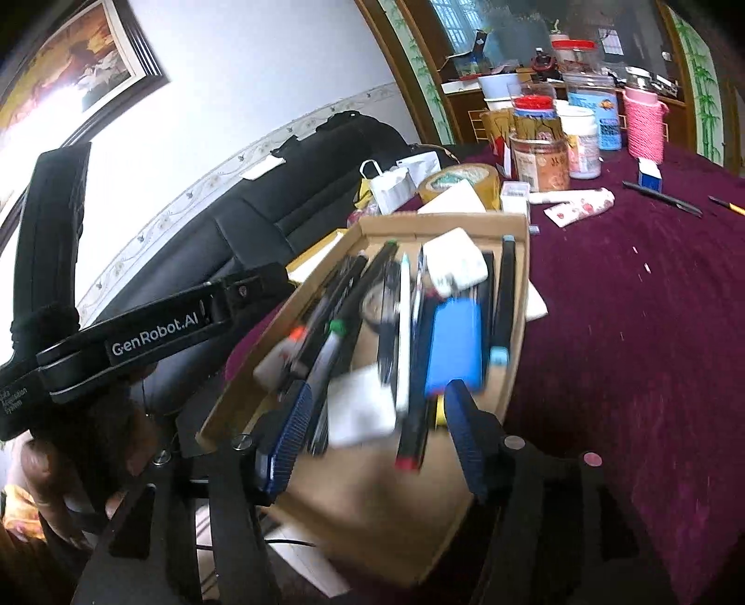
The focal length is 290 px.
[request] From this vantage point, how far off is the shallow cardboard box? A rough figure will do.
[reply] Roughly 290 millimetres from the viewpoint.
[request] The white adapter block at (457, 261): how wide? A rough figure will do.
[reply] 47 millimetres
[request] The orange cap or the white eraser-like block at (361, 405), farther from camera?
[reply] The orange cap is more distant.
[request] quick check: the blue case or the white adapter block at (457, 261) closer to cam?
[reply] The blue case is in front.
